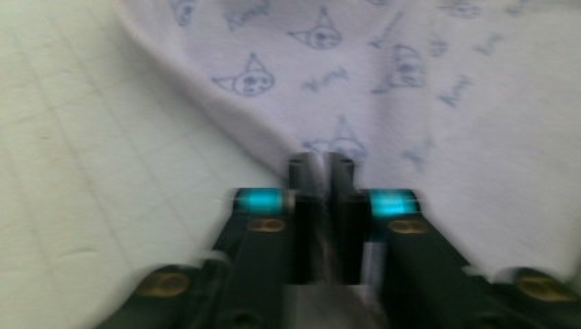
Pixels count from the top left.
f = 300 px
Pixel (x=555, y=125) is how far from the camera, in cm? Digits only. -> 13.8
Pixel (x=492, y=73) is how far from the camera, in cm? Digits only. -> 16.5
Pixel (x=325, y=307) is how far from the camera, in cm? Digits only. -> 7.9
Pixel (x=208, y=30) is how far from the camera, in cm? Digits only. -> 14.8
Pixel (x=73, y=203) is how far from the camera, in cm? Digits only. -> 10.7
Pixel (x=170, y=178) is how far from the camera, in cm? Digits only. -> 11.6
